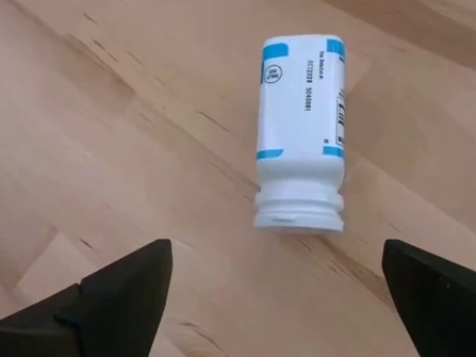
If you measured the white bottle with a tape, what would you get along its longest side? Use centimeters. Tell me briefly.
close to 8.3 centimeters

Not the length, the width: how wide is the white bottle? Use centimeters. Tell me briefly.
About 3.4 centimeters across.

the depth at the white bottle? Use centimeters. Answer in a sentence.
I'd estimate 13.8 centimeters.

